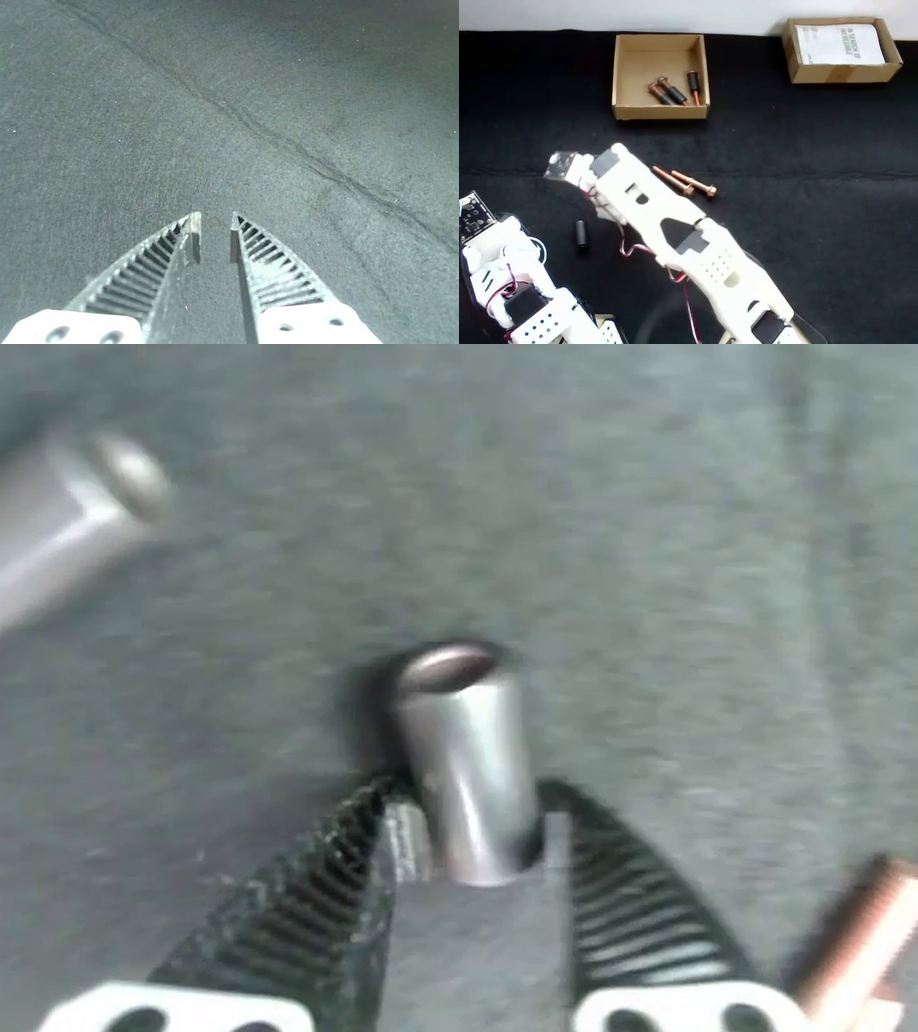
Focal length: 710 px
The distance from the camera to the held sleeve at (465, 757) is 10.9 centimeters.
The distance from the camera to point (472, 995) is 15.5 centimeters.
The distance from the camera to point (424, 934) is 14.7 centimeters.
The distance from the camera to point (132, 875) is 14.0 centimeters.
